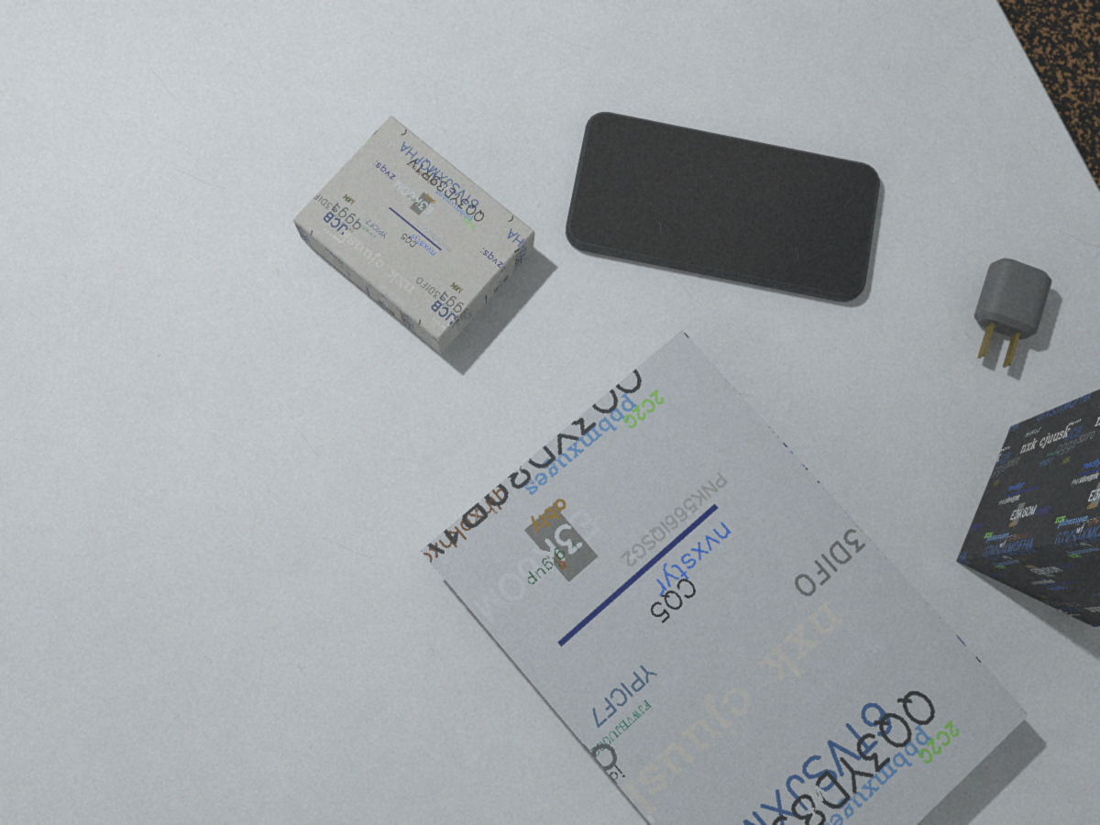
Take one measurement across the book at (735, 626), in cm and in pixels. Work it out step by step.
True size ≈ 15.4 cm
Endpoints: (593, 755), (853, 520)
Size in the image = √((853 - 593)² + (755 - 520)²) = 350 px
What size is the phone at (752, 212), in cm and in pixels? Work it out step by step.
True size ≈ 14.6 cm
Endpoints: (576, 177), (872, 236)
Size in the image = √((872 - 576)² + (236 - 177)²) = 302 px
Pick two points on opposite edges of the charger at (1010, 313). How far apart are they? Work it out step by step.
True size ≈ 2.9 cm
Endpoints: (977, 303), (1038, 322)
Size in the image = √((1038 - 977)² + (322 - 303)²) = 64 px
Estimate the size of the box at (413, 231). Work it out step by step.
True size ≈ 9.1 cm
Endpoints: (339, 169), (491, 296)
Size in the image = √((491 - 339)² + (296 - 169)²) = 198 px
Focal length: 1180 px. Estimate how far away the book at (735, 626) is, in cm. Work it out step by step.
Depth = focal length · true size / size in the image = 1180 · 15.4 / 350 = 51.9 cm
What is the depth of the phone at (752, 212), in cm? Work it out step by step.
Depth = focal length · true size / size in the image = 1180 · 14.6 / 302 = 57.0 cm
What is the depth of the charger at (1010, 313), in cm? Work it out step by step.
Depth = focal length · true size / size in the image = 1180 · 2.9 / 64 = 53.5 cm
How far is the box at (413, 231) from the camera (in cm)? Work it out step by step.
Depth = focal length · true size / size in the image = 1180 · 9.1 / 198 = 54.2 cm
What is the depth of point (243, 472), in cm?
54.5
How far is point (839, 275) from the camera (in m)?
0.568
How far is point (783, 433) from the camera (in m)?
0.560
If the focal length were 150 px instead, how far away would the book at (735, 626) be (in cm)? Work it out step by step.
Depth = focal length · true size / size in the image = 150 · 15.4 / 350 = 6.6 cm
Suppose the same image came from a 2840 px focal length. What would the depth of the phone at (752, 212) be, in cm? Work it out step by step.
Depth = focal length · true size / size in the image = 2840 · 14.6 / 302 = 137.3 cm
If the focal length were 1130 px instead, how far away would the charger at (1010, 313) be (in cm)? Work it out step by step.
Depth = focal length · true size / size in the image = 1130 · 2.9 / 64 = 51.2 cm
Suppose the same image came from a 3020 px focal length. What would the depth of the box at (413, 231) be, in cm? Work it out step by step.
Depth = focal length · true size / size in the image = 3020 · 9.1 / 198 = 138.8 cm
